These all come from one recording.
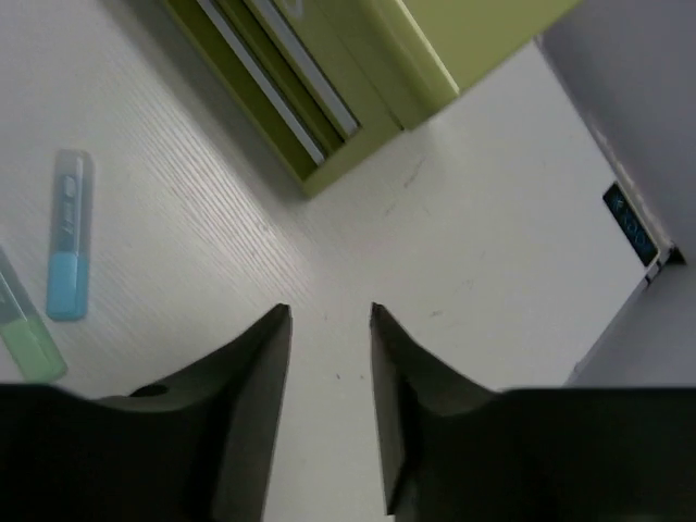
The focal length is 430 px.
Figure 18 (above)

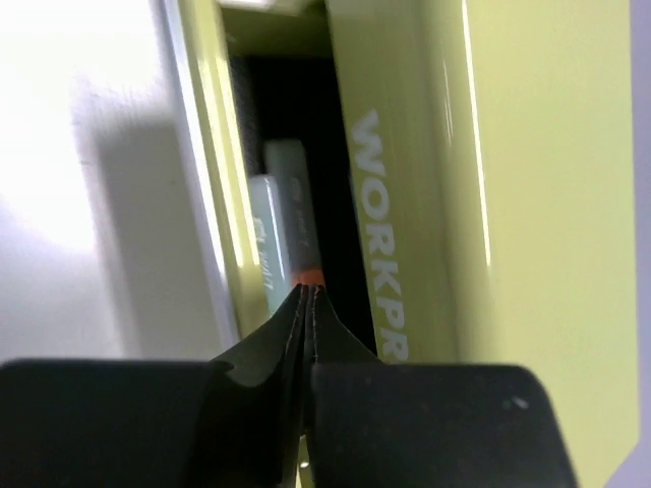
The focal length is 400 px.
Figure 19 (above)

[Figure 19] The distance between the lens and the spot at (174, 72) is 5.8 inches.
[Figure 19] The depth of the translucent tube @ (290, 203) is 8.4 inches.
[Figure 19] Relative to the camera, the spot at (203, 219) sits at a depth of 6.1 inches.
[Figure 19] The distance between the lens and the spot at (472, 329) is 5.9 inches.
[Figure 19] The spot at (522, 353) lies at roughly 6.3 inches from the camera.
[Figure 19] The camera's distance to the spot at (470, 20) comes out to 5.2 inches.
